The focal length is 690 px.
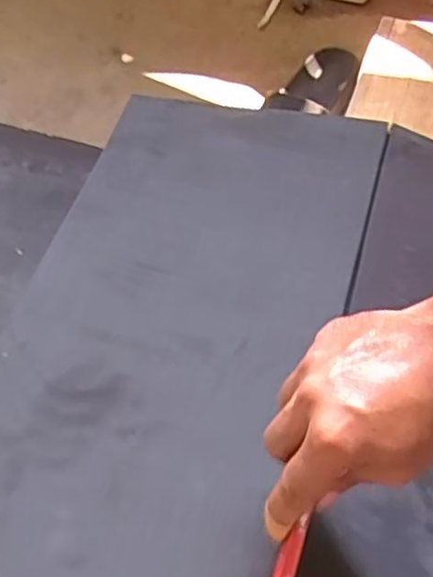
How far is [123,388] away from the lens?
0.56 metres

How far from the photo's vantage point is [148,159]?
690 millimetres

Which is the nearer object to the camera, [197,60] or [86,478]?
[86,478]

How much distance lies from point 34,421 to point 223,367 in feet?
0.52

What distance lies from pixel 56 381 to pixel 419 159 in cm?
39.2

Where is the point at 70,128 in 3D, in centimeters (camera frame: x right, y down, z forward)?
(-21.8, -23.8, 100.8)

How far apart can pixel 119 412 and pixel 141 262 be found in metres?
0.14

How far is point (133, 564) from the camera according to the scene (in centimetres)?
49.3

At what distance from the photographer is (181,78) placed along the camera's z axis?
1054 millimetres

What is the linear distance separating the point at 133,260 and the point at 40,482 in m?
0.20

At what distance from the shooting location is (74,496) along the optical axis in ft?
1.74

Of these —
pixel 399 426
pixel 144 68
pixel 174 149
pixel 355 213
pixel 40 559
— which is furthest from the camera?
pixel 144 68

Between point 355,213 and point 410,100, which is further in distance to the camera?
point 410,100

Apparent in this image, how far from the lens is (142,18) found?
1126 millimetres

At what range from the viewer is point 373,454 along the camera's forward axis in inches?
14.83

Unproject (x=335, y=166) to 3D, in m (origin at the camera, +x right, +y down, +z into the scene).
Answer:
(0.113, -0.116, 0.648)

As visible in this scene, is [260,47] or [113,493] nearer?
[113,493]

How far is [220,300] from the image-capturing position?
586mm

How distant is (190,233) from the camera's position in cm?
63.7

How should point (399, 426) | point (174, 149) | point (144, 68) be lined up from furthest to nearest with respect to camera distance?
point (144, 68) > point (174, 149) > point (399, 426)

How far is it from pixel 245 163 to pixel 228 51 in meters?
0.51

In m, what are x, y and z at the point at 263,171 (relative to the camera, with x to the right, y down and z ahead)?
(0.045, -0.112, 0.655)

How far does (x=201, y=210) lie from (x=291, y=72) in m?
0.52
